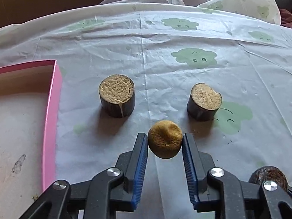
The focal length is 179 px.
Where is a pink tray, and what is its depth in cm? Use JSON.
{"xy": [52, 97], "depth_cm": 14.8}
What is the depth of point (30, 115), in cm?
15.2
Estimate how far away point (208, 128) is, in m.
0.177
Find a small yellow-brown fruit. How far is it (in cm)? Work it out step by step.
Position in the image: (165, 139)
Opposite edges: (161, 158), (168, 120)
Apparent size = sqrt((168 - 161)**2 + (158 - 120)**2) = 39 px
True size ~ 2.7 cm
Distance = focal length * true size / apparent size = 179 * 2.7 / 39 = 12.4 cm
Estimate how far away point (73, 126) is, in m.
0.158
